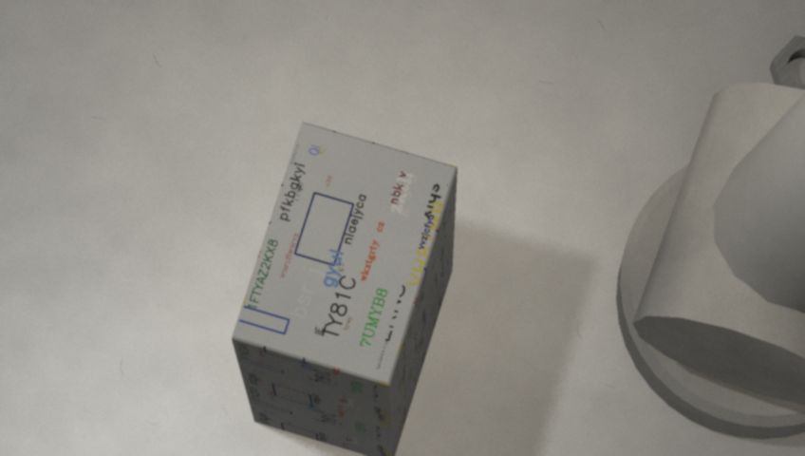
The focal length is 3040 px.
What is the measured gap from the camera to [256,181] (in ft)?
4.254

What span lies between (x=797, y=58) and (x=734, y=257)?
19.8cm

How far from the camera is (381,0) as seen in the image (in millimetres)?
1316

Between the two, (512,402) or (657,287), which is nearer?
(657,287)

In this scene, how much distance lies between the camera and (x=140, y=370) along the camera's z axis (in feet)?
4.188

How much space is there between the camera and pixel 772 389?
120.5cm

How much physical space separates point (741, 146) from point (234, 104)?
0.248m

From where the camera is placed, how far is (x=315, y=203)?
3.681 feet

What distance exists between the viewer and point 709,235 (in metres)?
1.155

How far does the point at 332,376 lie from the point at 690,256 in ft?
0.483

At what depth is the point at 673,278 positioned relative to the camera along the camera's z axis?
1160mm

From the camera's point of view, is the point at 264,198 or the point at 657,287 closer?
the point at 657,287

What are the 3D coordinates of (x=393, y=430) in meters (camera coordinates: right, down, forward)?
(-0.004, 0.081, 1.207)

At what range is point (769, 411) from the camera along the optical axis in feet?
4.054

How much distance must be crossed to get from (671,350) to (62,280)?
266 millimetres

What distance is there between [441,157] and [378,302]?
19.7 centimetres

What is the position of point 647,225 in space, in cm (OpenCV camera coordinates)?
(10.1, -0.1, 125.5)

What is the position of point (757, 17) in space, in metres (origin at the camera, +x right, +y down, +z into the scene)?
(0.153, -0.091, 1.314)

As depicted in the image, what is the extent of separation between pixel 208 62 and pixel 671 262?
9.88 inches

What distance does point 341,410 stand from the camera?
3.885ft
